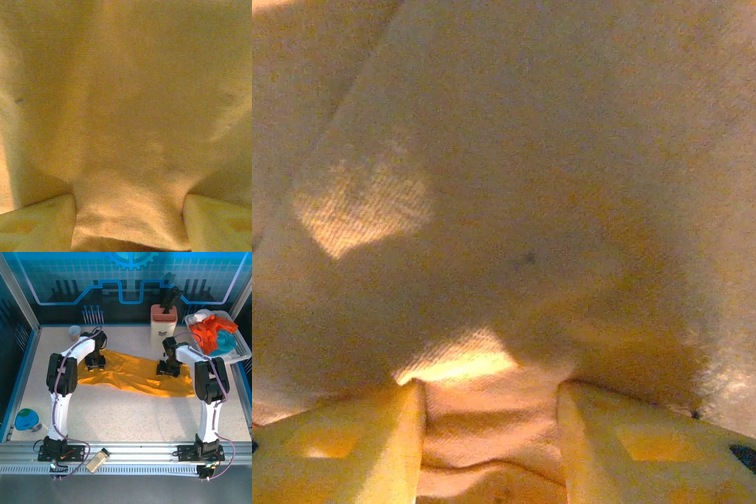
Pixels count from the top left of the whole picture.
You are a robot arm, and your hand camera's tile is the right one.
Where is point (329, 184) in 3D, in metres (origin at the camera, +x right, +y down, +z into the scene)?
(-0.032, -0.012, 0.072)

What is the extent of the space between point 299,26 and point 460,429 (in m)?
0.09

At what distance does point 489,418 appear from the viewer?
9.6 cm

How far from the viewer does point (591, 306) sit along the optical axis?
82 millimetres

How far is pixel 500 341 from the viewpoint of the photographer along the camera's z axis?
0.09 metres

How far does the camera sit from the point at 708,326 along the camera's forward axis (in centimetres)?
8.1

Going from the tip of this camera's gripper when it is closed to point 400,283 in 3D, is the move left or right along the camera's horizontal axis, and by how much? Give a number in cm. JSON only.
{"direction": "left", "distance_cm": 1.8}

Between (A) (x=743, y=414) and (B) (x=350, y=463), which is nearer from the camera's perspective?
(B) (x=350, y=463)

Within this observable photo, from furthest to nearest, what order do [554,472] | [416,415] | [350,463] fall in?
[554,472]
[416,415]
[350,463]

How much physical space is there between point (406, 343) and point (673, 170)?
6.1 cm

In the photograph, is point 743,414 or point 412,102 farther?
point 743,414

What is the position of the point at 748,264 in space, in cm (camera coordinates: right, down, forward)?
(4.4, 0.2, 7.5)

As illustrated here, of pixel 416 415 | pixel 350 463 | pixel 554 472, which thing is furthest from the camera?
pixel 554 472

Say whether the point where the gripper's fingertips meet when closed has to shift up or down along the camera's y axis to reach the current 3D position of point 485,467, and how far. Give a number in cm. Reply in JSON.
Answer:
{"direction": "down", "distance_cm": 2.0}

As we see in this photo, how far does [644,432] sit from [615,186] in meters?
0.04

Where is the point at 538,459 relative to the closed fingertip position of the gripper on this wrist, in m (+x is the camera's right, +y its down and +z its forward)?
(0.011, 0.017, 0.007)

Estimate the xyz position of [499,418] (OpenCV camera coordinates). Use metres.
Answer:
(-0.001, 0.039, 0.096)

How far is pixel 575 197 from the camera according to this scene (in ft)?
0.24

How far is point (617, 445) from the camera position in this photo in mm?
65

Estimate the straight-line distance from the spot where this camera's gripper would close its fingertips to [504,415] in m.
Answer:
0.006

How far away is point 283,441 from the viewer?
6.2 centimetres

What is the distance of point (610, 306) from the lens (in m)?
0.08

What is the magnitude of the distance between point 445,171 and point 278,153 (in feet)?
0.10

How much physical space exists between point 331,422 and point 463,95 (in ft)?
0.20

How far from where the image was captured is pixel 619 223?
74 millimetres

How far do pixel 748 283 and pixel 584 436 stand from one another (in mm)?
41

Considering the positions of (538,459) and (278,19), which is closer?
(278,19)
